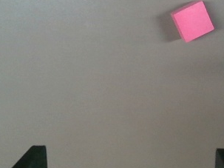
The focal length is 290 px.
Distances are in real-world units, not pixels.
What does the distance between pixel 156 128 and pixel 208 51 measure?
0.205m

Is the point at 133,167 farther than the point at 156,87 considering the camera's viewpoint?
Yes

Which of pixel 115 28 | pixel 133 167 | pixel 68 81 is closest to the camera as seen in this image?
pixel 115 28

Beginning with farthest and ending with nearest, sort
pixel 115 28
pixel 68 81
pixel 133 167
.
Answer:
pixel 133 167 > pixel 68 81 > pixel 115 28

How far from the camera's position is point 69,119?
2.162ft

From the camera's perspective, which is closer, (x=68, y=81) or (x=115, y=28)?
(x=115, y=28)

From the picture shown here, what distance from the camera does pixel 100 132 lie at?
26.00 inches

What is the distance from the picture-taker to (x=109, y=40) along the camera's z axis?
59.7 cm

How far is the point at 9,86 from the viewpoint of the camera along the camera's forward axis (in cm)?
65.0

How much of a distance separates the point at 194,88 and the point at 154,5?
0.197 metres

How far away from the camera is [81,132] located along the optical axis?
0.666m

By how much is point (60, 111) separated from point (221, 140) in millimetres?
366

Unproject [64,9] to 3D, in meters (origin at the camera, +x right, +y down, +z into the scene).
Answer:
(-0.095, -0.152, 0.587)

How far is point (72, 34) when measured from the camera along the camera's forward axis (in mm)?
601

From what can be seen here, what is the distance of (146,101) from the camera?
62.8cm

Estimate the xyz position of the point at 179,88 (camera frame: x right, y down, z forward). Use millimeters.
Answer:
(147, 10, 611)

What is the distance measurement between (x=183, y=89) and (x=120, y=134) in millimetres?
175

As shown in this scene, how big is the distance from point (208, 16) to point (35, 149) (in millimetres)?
499

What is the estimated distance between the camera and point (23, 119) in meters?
0.670

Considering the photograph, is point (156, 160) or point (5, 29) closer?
point (5, 29)

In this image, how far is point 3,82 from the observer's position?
2.128 ft

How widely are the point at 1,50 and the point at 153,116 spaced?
351 millimetres

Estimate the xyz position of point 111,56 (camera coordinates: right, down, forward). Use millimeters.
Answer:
(-1, -58, 607)
